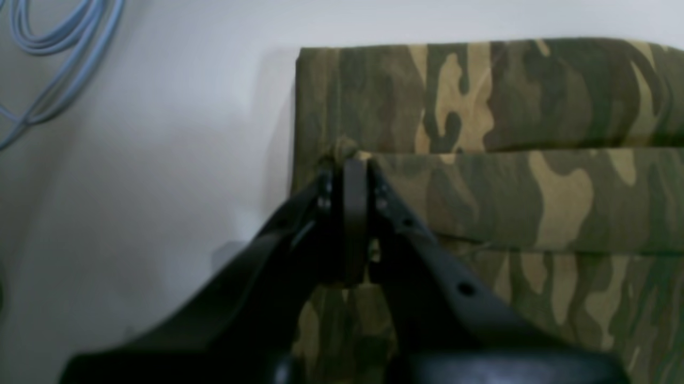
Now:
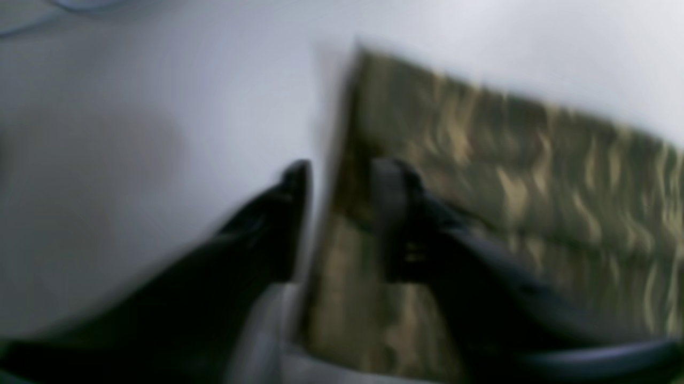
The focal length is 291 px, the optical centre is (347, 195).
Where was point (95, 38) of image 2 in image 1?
[28, 133]
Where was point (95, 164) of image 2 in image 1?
[60, 268]
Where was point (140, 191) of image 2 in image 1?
[98, 292]
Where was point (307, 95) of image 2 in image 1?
[232, 152]
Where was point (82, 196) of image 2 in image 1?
[59, 300]
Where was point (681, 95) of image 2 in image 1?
out of view
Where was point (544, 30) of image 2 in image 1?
out of view
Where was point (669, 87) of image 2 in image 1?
out of view
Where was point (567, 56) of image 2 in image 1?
out of view
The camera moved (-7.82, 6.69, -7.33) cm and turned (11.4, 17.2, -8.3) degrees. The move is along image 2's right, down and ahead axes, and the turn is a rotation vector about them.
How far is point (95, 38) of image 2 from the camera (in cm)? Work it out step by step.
Same point in image 1: (28, 133)
Lens distortion: too large to triangulate
Depth ~ 20.1 cm
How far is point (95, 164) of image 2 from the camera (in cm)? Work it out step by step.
Same point in image 1: (60, 268)
Lens distortion: small
With the camera's turn undone = (60, 268) rotated by (-11.4, -17.2, 8.3) degrees = (-260, 314)
Parallax in x = -260 - 95 = -355 px
Pixels from centre = -260 - 347 = -607 px
Depth = (focal length * move right - pixels from centre * move ahead) / parallax = (291 * (-7.82) - (-607) * (-7.33)) / (-355) = (-2275.62 - 4449.31) / (-355) = -6724.93 / (-355) = 18.9 cm
